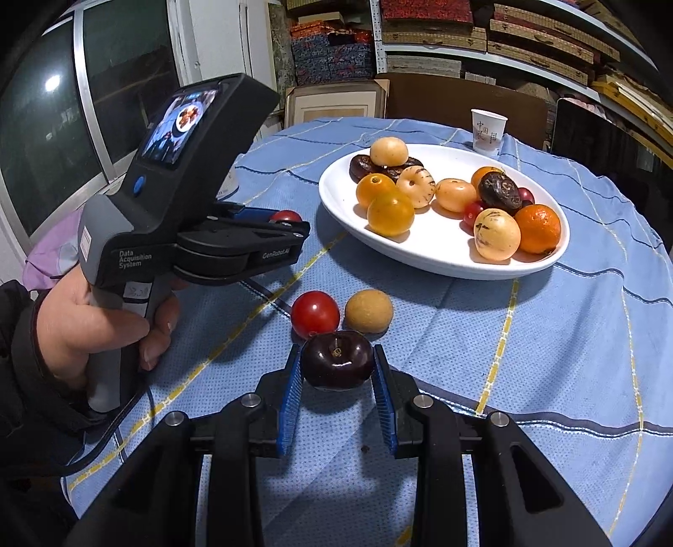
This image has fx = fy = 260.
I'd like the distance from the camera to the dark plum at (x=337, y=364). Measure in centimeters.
10.4 cm
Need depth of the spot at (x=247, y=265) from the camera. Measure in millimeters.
120 mm
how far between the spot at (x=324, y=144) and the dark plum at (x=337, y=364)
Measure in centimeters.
46.4 cm
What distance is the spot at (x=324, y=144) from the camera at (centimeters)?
44.9 cm
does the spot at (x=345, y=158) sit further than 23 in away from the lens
no
